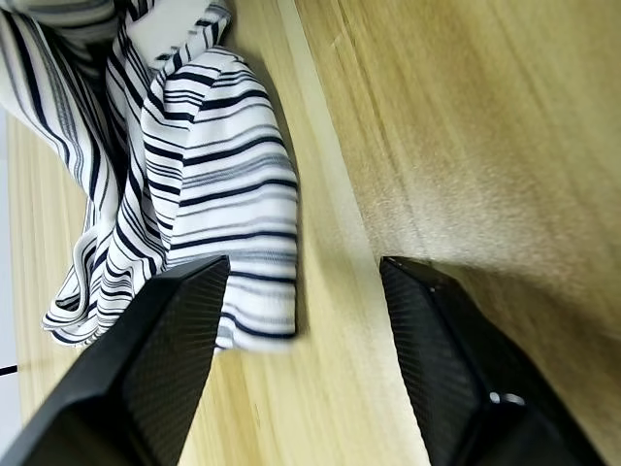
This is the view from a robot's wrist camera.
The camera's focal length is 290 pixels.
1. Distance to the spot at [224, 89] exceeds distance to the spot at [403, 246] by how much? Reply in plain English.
Roughly 4.3 centimetres.
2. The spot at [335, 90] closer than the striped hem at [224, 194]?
Yes.
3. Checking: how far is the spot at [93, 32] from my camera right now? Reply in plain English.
The spot at [93, 32] sits about 16.6 centimetres away.
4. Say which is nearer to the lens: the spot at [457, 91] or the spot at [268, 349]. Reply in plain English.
The spot at [457, 91] is the nearer one.
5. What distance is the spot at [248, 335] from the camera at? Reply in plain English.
13.4 centimetres from the camera.
